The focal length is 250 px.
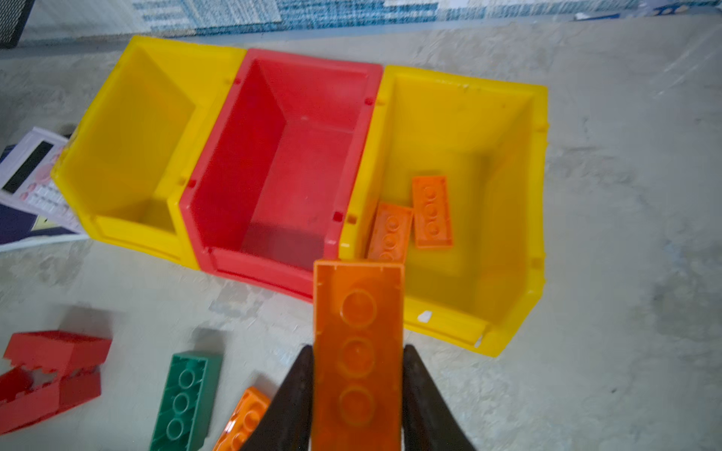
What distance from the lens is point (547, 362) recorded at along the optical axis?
0.20 meters

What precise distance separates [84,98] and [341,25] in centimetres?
35.4

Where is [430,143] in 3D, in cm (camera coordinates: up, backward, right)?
(7.2, -24.8, 7.1)

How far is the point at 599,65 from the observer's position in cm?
27.2

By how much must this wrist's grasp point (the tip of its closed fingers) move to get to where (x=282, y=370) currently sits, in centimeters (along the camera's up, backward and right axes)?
(-6.8, -12.3, -6.3)

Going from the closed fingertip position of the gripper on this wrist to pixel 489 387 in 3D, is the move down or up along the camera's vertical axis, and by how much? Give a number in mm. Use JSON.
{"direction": "down", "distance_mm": 71}

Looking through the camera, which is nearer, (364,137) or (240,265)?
(364,137)

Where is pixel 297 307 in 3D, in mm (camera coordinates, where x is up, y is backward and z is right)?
(-72, -230, -54)

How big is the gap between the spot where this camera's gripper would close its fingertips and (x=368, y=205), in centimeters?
10.6

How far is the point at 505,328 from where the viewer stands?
162mm

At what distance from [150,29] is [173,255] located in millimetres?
356

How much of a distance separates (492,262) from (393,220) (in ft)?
0.27

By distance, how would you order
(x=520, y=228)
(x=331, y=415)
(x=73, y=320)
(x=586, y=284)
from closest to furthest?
(x=331, y=415) → (x=520, y=228) → (x=586, y=284) → (x=73, y=320)

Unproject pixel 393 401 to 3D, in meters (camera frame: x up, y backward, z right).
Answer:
(-0.054, -0.081, 0.012)

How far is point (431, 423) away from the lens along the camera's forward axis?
62 millimetres

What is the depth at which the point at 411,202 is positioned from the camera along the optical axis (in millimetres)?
240

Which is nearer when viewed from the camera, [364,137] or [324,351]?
[324,351]

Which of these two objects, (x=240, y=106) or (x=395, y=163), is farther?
(x=395, y=163)

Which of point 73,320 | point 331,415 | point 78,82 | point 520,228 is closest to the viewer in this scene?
point 331,415

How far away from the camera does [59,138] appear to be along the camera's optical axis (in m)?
0.28

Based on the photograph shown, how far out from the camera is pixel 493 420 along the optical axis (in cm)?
19.3

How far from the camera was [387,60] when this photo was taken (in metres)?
0.30

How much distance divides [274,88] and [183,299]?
20.8 centimetres

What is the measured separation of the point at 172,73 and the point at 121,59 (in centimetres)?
3.9

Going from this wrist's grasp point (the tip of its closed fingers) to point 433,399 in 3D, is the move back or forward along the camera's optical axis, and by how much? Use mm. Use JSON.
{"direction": "back", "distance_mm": 26}

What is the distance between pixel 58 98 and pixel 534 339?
0.61m

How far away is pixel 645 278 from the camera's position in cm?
21.0
